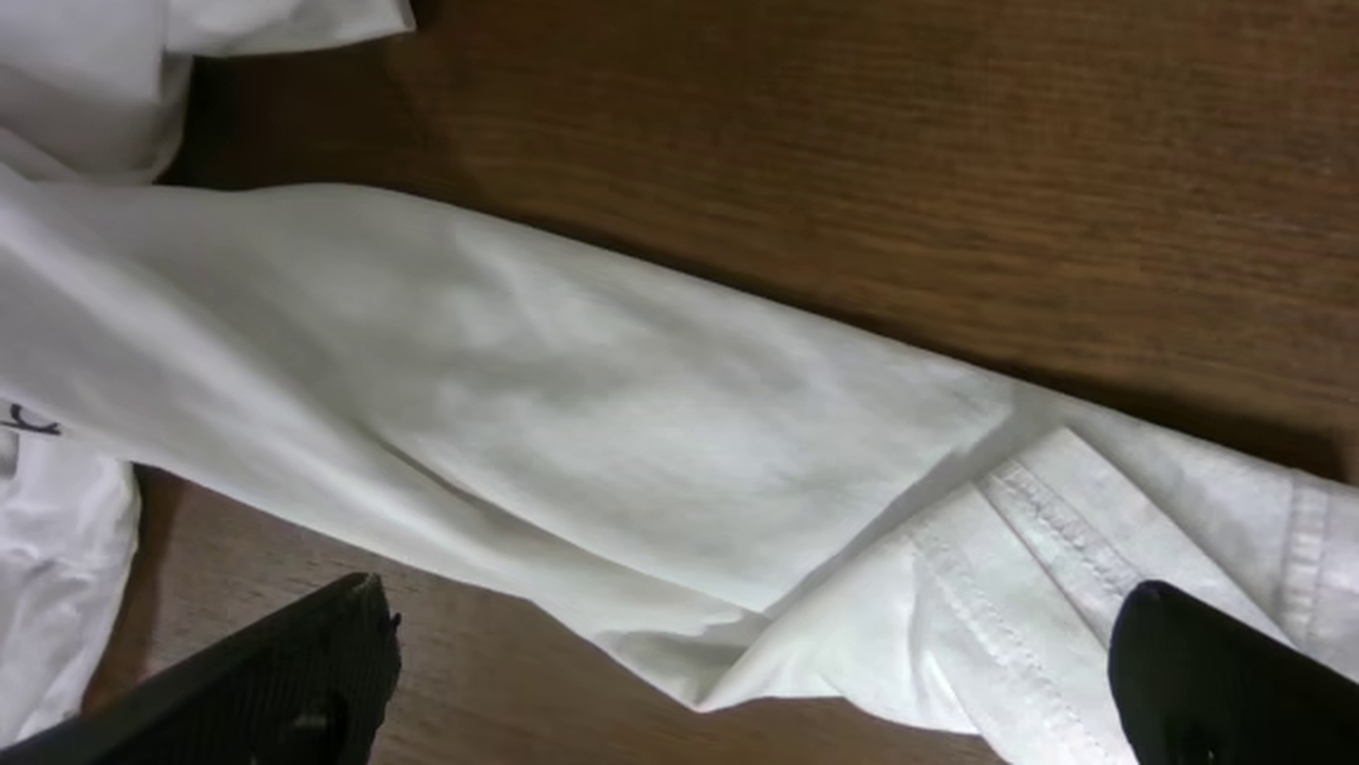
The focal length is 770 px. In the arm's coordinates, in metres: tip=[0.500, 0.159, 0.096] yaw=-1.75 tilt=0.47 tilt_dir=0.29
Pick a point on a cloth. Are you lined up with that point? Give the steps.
Cloth: pixel (804, 511)
Spot straight below the gripper: (845, 469)
Offset right in the picture: about -0.010 m
Offset up in the picture: about -0.011 m
Picture right, in the arm's axes = (cos(yaw), sin(yaw)) = (cos(-1.75), sin(-1.75)) = (-0.178, -0.984)
Picture up, in the arm's axes = (-sin(yaw), cos(yaw)) = (0.984, -0.178)
Move = offset right * picture right + offset up * picture up = -0.010 * (-0.178, -0.984) + (-0.011) * (0.984, -0.178) = (-0.009, 0.012) m
New position = tip + move = (0.500, 0.159) + (-0.009, 0.012) = (0.491, 0.171) m
Distance to move = sqrt((-0.009)^2 + 0.012^2) = 0.015 m
Lined up (within 0.02 m)? 0.015 < 0.02, so yes
